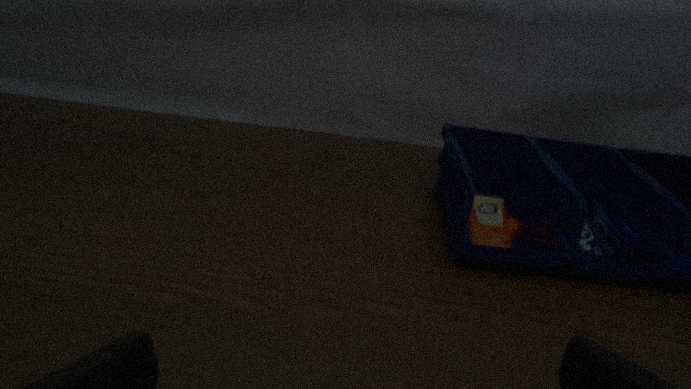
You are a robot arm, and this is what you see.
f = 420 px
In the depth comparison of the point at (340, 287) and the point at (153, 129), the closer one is the point at (340, 287).
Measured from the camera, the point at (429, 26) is 20.5 in away.
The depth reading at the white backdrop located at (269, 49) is 21.8 in.
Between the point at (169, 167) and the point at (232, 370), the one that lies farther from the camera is the point at (169, 167).
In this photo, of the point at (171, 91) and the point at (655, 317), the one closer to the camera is the point at (655, 317).
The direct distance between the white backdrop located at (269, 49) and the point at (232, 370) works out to 16.3 in.
